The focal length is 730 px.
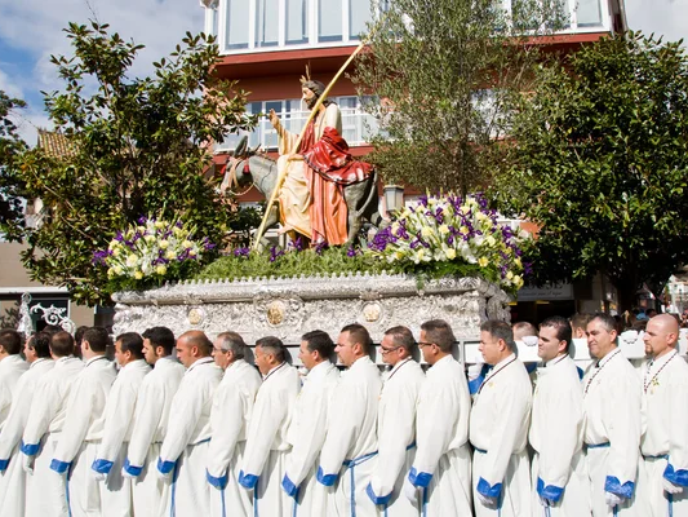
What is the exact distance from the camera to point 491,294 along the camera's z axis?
30.6 feet

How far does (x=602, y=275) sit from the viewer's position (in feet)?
68.7

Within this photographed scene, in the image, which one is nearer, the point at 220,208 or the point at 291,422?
the point at 291,422

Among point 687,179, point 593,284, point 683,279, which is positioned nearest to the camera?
point 687,179

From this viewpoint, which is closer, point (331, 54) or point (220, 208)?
point (220, 208)

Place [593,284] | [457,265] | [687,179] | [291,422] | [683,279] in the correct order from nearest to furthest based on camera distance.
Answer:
[291,422], [457,265], [687,179], [593,284], [683,279]

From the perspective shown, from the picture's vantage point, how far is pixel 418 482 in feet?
17.3

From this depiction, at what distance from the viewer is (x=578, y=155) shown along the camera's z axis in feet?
51.1

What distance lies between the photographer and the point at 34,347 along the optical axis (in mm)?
7487

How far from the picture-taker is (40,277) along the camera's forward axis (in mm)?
14824

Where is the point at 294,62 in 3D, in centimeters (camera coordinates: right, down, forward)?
(-173, -692, 2588)

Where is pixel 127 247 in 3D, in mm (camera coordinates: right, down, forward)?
(-3125, -158, 10561)

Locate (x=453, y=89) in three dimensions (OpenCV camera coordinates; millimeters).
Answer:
(2491, -3824, 16598)

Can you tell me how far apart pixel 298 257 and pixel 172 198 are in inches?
188

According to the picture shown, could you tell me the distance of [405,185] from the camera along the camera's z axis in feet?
66.6

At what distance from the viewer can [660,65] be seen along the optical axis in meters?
15.5

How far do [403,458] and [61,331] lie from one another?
3892mm

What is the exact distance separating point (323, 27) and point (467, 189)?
432 inches

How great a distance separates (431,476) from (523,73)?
14453mm

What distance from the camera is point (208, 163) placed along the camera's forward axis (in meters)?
15.1

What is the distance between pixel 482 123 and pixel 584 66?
254cm

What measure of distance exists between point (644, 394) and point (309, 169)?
7.31 meters

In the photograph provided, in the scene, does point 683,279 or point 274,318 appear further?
point 683,279
